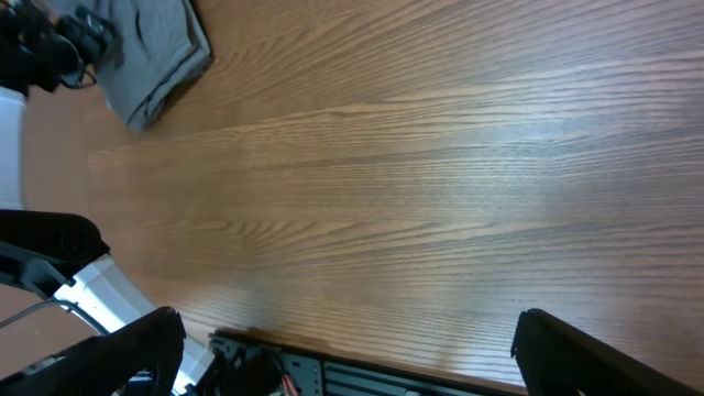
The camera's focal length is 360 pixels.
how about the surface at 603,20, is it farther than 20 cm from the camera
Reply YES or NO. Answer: YES
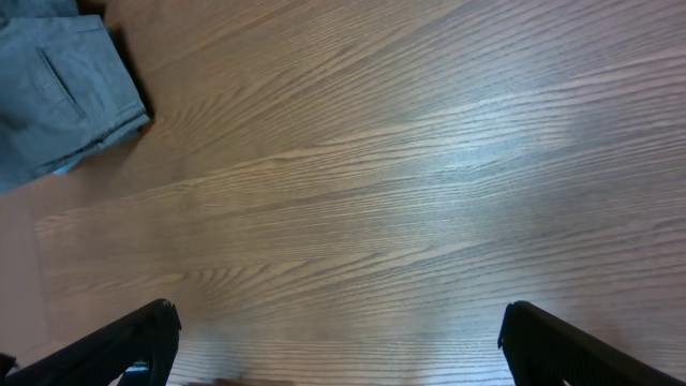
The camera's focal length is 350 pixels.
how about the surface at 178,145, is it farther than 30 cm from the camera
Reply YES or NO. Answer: YES
